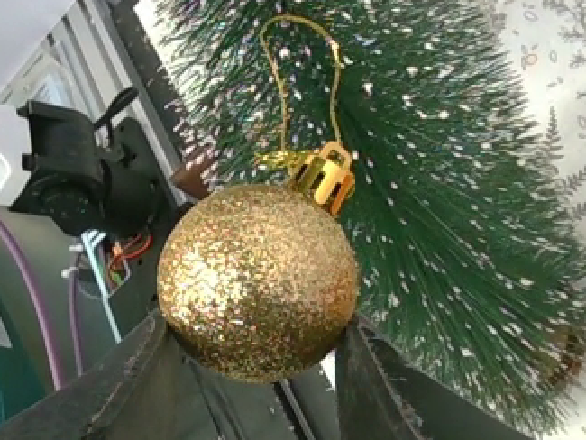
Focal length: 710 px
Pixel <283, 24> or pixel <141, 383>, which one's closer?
Pixel <141, 383>

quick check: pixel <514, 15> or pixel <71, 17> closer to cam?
Pixel <514, 15>

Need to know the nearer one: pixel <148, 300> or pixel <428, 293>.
Pixel <428, 293>

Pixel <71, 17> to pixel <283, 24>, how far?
0.72 m

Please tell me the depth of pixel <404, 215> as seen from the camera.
0.20 m

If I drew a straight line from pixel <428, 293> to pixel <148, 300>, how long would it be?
0.44 m

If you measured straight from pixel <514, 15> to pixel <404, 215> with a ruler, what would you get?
0.35 m

